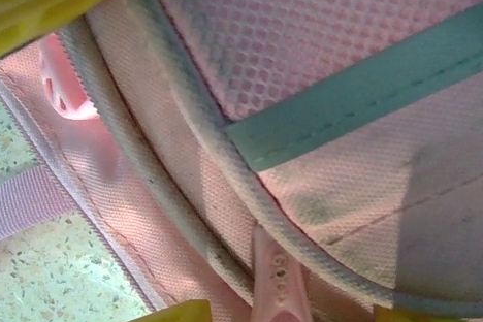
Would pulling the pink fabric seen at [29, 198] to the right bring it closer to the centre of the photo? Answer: yes
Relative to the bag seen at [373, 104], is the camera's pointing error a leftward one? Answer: yes
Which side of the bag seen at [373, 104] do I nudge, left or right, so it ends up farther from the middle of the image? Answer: left
